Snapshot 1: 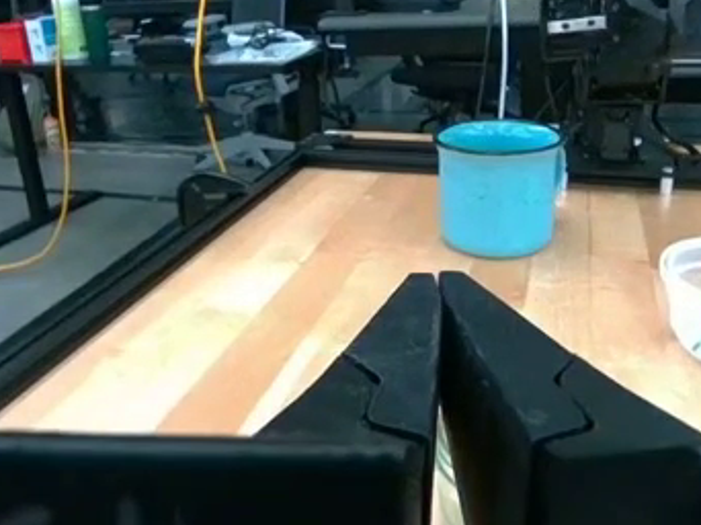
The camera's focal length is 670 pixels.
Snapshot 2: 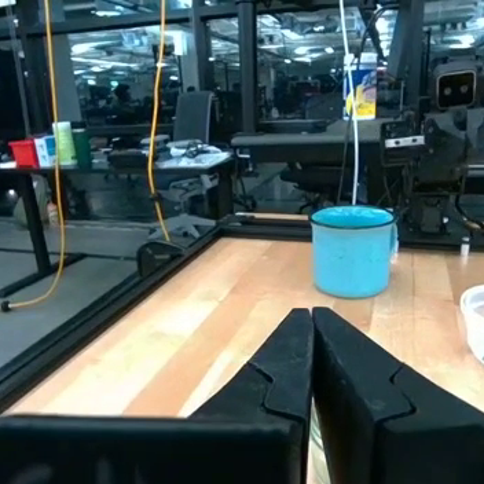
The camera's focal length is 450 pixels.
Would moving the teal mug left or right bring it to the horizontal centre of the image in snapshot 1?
Left.
